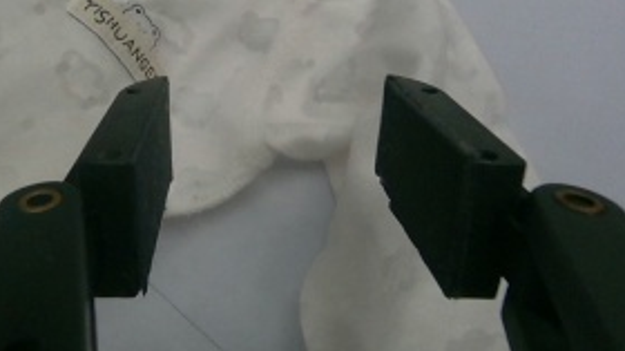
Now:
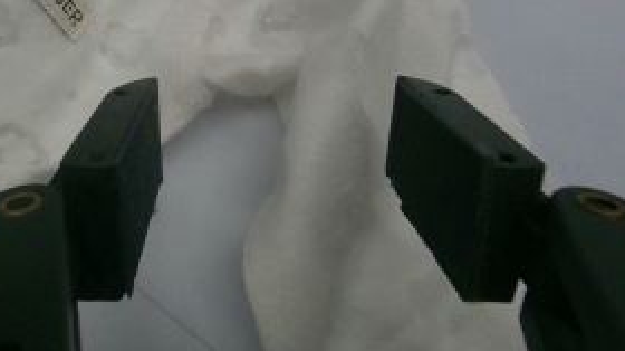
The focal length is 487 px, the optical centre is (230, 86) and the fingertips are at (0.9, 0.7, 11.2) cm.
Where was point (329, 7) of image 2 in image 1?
[377, 85]
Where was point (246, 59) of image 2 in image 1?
[302, 126]
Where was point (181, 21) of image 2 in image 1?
[244, 88]
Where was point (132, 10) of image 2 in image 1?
[201, 76]
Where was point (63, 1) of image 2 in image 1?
[146, 67]
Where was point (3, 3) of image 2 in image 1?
[99, 68]
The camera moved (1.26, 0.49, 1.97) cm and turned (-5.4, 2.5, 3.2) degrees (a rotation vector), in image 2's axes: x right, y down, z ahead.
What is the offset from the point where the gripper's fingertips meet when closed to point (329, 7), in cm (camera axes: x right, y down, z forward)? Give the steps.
Match in image 1: (377, 85)
Lens distortion: small
With the camera's turn undone = (377, 85) rotated by (5.4, -2.5, -3.2) degrees = (353, 32)
Parallax in y = 32 - 7 = 25 px
Pixels from centre = 32 - 86 = -54 px
Depth = (focal length * move down - pixels from centre * move ahead) / parallax = (487 * 0.49 - (-54) * 1.97) / 25 = (238.63 - (-106.38)) / 25 = 345.01 / 25 = 13.8 cm
Right of the camera = (x - centre x) * depth / focal length = (329 - 230) * 13.8 / 487 = 2.8 cm
Down from the camera = (y - centre y) * depth / focal length = (7 - 86) * 13.8 / 487 = -2.2 cm
Offset = (right, down, depth) - fingertips = (2.8, -2.2, 13.8) - (0.9, 0.7, 11.2) = (1.9, -2.9, 2.6) cm
Between the fingers? no
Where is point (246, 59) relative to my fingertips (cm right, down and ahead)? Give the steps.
Match in image 1: (302, 126)
Lens distortion: small
With the camera's turn undone = (302, 126) rotated by (5.4, -2.5, -3.2) degrees = (281, 76)
Parallax in x = 281 - 246 = 35 px
Pixels from centre = 281 - 230 = 51 px
Depth = (focal length * move right - pixels from centre * move ahead) / parallax = (487 * 1.26 - 51 * 1.97) / 35 = (613.62 - 100.47) / 35 = 513.15 / 35 = 14.7 cm
Right of the camera = (x - centre x) * depth / focal length = (246 - 230) * 14.7 / 487 = 0.5 cm
Down from the camera = (y - centre y) * depth / focal length = (59 - 86) * 14.7 / 487 = -0.8 cm
Offset = (right, down, depth) - fingertips = (0.5, -0.8, 14.7) - (0.9, 0.7, 11.2) = (-0.4, -1.5, 3.5) cm
Between the fingers? no
